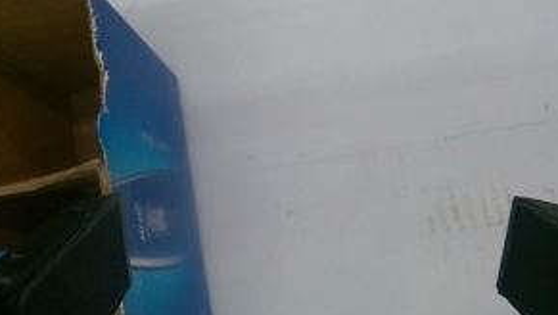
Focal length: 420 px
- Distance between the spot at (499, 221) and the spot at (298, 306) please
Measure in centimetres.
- Straight line: 17 centimetres.
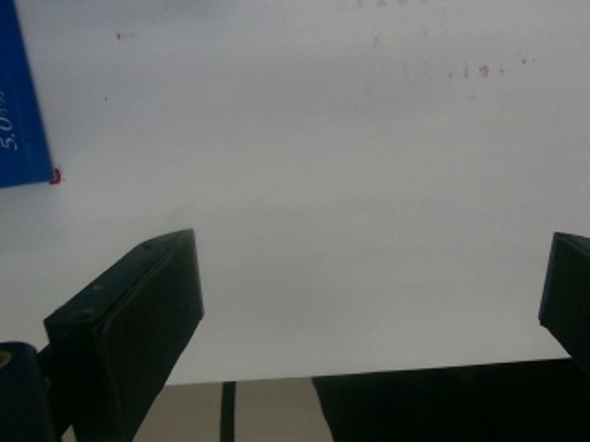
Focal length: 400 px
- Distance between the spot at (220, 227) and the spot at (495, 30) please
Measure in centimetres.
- Straight line: 21 centimetres.
